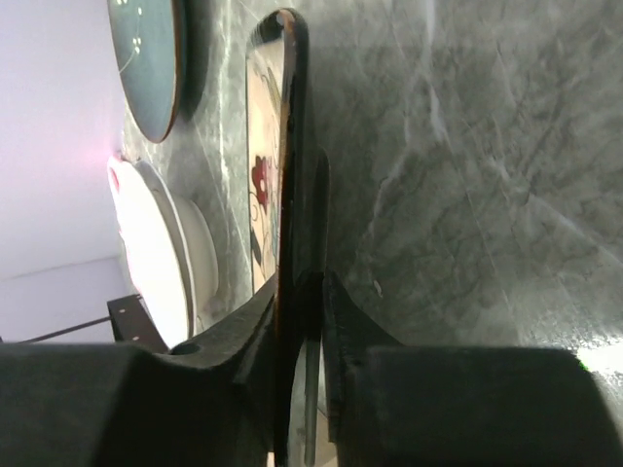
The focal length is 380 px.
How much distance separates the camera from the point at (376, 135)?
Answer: approximately 18.0 centimetres
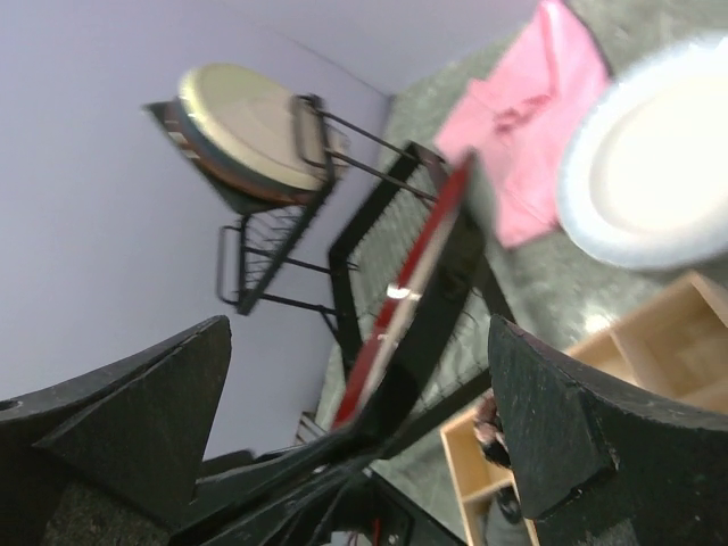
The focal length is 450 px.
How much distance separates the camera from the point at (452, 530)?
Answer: approximately 53.2 centimetres
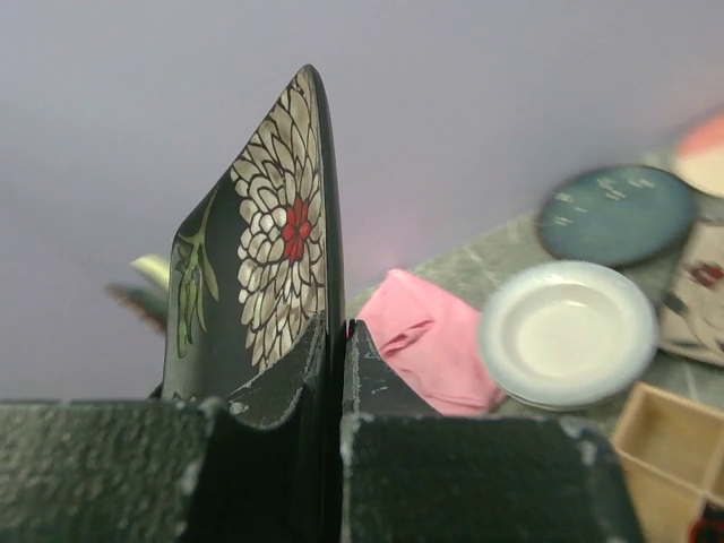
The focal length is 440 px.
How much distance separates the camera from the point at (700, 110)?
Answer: approximately 69.1 centimetres
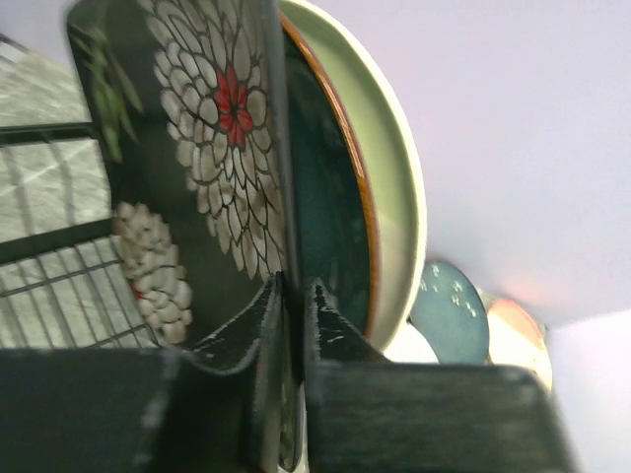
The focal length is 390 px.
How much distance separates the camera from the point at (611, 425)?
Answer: approximately 75.0 centimetres
